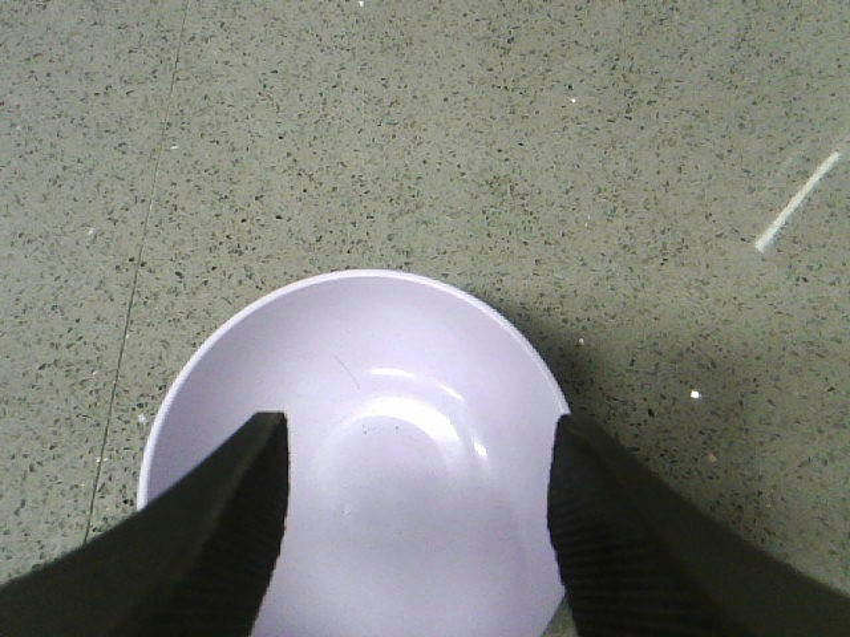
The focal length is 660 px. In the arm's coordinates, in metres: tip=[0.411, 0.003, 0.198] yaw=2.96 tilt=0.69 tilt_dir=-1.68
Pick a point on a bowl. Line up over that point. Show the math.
Bowl: at (423, 408)
Where the gripper would land: (435, 488)
Gap right in the picture ≈ -0.005 m
Gap up in the picture ≈ 0.029 m
Picture right, in the arm's axes = (cos(yaw), sin(yaw)) = (cos(2.96), sin(2.96)) = (-0.984, 0.181)
Picture up, in the arm's axes = (-sin(yaw), cos(yaw)) = (-0.181, -0.984)
Move = gap right × picture right + gap up × picture up = -0.005 × (-0.984, 0.181) + 0.029 × (-0.181, -0.984) = (0.000, -0.029) m
Goal = tip + move = (0.411, 0.003) + (0.000, -0.029) = (0.411, -0.026) m
Length of the move = √(0.000² + (-0.029)²) = 0.029 m
Lined up before moving (within 0.02 m)? 0.029 ≥ 0.02, so no
